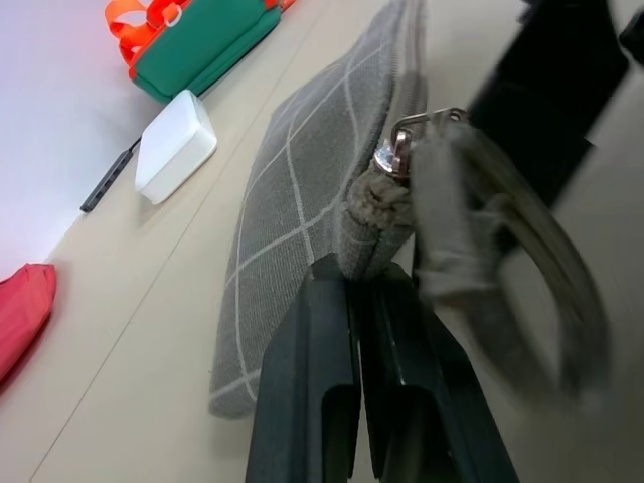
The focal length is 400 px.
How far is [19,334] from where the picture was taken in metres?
0.358

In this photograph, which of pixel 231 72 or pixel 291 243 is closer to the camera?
pixel 291 243

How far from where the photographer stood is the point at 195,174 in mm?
384

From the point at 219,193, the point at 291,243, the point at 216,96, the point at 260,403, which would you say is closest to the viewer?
the point at 260,403

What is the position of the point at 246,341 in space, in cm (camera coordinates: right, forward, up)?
(-2.6, 14.1, -3.5)

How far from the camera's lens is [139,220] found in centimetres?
40.8

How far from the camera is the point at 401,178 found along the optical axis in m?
0.066

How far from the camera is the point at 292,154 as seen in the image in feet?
0.547

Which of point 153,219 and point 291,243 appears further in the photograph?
point 153,219

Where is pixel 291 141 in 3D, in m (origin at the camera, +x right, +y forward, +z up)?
(-0.013, 0.172, 0.044)

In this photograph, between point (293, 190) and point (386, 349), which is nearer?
point (386, 349)

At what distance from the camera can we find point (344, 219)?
0.070 m

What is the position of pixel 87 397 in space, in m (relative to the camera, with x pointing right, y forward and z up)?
(-0.150, 0.252, -0.099)

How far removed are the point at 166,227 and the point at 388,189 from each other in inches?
12.49

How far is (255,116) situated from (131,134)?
1.307 feet

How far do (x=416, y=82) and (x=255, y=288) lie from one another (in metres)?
0.090

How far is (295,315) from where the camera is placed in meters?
0.069

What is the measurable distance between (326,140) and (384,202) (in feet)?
0.293

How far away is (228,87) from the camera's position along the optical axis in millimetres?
495

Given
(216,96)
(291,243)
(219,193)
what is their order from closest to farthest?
(291,243), (219,193), (216,96)

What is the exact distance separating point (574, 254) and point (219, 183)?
0.957 feet

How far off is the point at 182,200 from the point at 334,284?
1.052 feet

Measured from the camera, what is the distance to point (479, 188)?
66 millimetres
